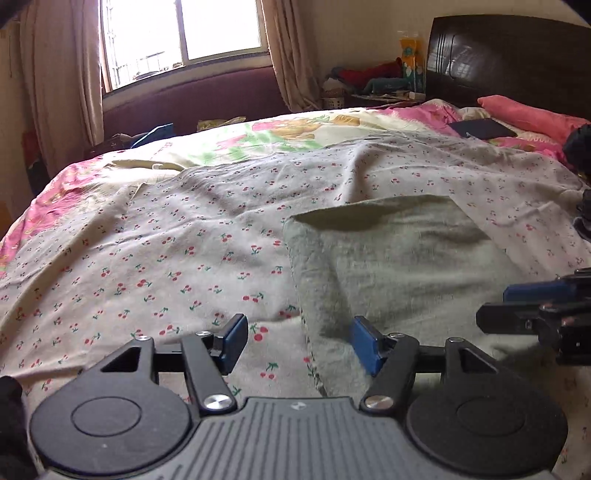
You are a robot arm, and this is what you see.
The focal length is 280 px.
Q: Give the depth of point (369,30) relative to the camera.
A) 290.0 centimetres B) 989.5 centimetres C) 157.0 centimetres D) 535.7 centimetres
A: C
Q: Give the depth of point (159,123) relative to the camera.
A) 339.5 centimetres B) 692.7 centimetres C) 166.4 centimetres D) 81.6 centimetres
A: C
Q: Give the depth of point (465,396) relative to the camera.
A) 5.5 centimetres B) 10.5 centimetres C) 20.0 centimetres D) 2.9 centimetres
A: A
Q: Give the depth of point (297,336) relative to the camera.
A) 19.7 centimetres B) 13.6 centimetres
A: A
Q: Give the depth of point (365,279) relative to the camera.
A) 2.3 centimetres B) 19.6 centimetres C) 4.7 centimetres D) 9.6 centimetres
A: B
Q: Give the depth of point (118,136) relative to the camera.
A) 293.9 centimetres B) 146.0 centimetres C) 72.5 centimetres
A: B
